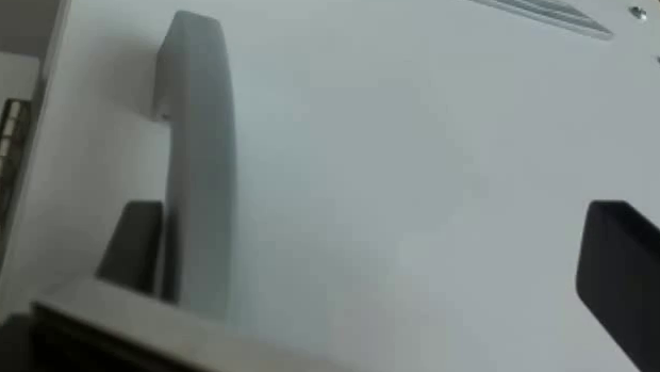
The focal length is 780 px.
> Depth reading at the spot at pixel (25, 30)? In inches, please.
14.0 inches.
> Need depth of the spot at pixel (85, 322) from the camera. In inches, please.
4.0 inches.
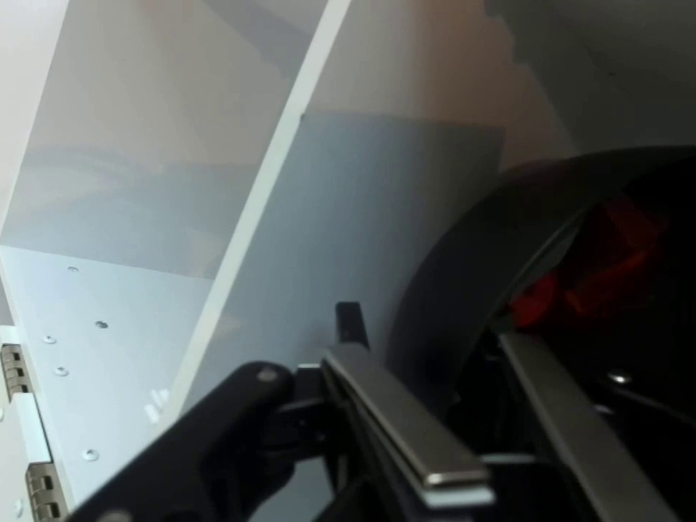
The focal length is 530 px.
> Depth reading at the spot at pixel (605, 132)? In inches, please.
9.7 inches.
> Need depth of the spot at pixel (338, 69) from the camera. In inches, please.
5.8 inches.
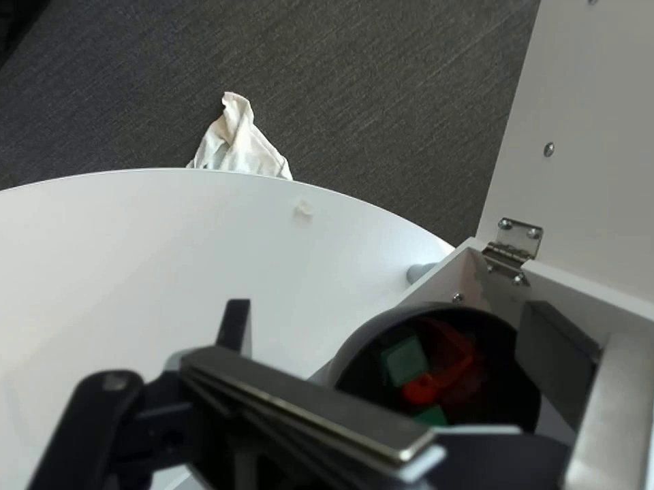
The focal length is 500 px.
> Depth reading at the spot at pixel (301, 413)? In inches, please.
3.3 inches.
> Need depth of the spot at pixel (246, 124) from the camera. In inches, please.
44.0 inches.
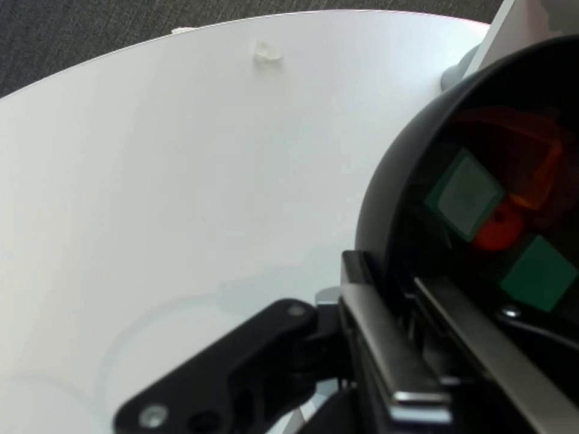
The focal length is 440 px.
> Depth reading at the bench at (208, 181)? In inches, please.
10.5 inches.
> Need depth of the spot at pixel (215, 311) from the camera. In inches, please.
11.2 inches.
